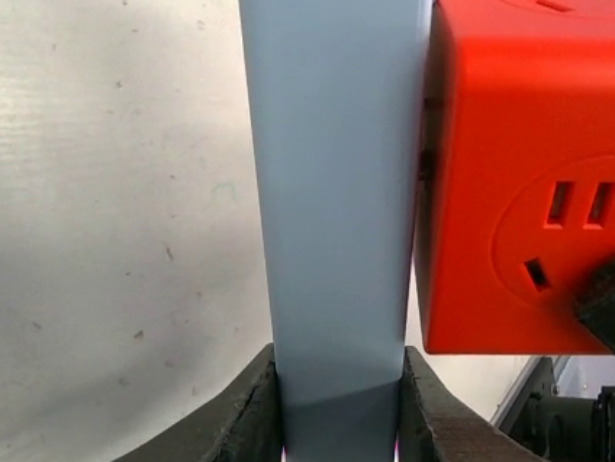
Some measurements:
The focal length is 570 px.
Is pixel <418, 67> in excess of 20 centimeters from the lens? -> Nope
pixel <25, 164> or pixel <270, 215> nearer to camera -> Pixel <270, 215>
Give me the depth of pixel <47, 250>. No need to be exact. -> 17 centimeters
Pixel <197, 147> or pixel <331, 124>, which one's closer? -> Pixel <331, 124>
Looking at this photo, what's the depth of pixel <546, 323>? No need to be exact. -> 10 centimeters
